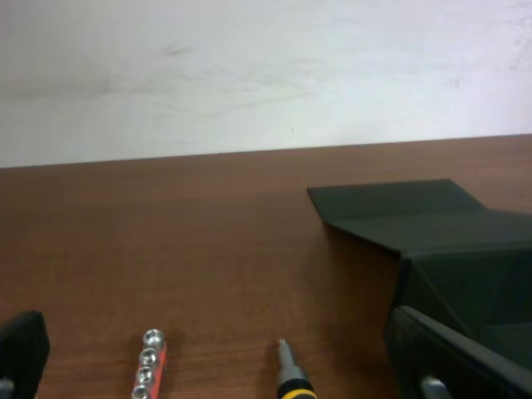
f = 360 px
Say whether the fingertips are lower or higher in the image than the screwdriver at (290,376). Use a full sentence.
In the image, the fingertips appear higher than the screwdriver at (290,376).
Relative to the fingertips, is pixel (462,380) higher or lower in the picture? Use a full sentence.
Pixel (462,380) is lower in the picture.
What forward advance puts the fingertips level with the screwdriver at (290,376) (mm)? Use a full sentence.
Depth-wise, along the approach, the screwdriver at (290,376) lies in front of the fingers by 94 millimetres.
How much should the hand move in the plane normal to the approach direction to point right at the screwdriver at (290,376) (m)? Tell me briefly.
Go 0.048 metres to the right and 0.140 metres down.
